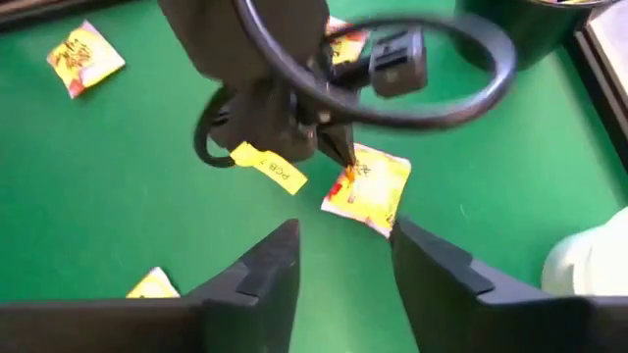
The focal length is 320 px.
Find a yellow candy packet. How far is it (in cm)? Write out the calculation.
Location: (83, 59)
Edge pixels: (57, 74), (106, 42)
Size in the image = sqrt((106 - 57)^2 + (74 - 42)^2) = 59 px
Actual size ≈ 7.4 cm
Distance = focal length * actual size / size in the image = 320 * 7.4 / 59 = 40.1 cm
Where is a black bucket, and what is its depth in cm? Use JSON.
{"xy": [537, 21], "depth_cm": 25.9}
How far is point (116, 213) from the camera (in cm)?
35.5
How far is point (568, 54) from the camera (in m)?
0.349
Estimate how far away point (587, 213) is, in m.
0.307
